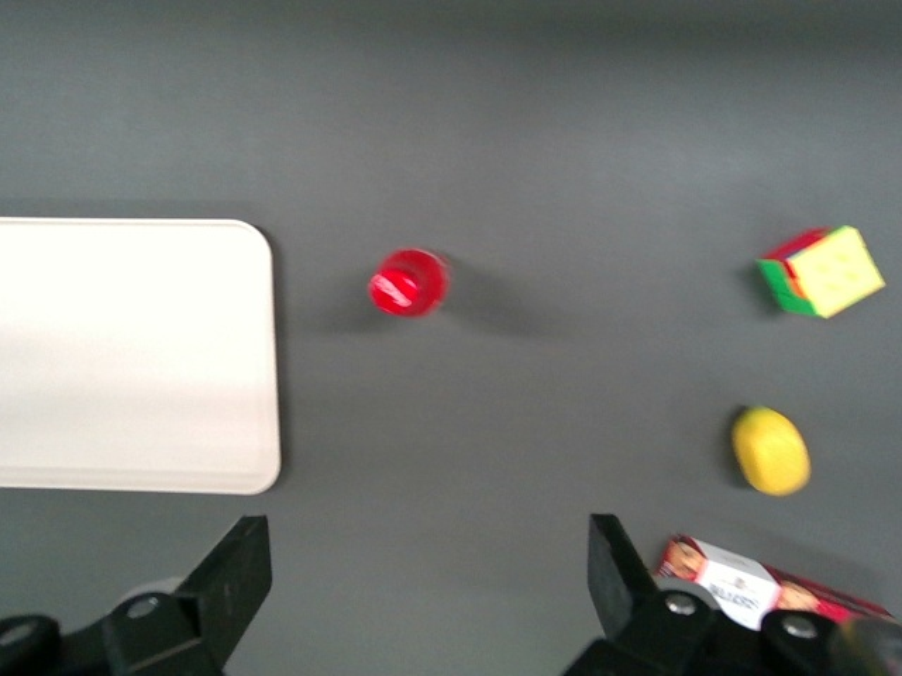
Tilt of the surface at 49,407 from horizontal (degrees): 1
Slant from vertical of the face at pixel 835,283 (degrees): 89
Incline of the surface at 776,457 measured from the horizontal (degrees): 7
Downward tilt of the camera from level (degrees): 81
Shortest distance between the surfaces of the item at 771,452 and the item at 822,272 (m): 0.09
